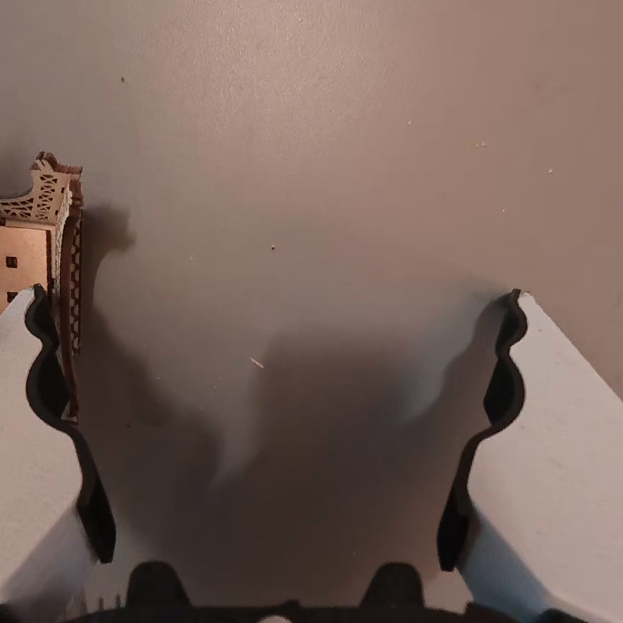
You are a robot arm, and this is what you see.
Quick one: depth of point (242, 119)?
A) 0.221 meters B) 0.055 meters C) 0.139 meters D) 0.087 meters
C) 0.139 meters

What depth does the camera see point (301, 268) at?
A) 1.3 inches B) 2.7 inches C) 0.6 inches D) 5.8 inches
D) 5.8 inches

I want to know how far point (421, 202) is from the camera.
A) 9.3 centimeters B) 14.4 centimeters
B) 14.4 centimeters

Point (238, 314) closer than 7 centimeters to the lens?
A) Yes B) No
B) No

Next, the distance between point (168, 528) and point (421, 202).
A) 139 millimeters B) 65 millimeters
A) 139 millimeters

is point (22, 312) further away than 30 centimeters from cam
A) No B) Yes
A) No

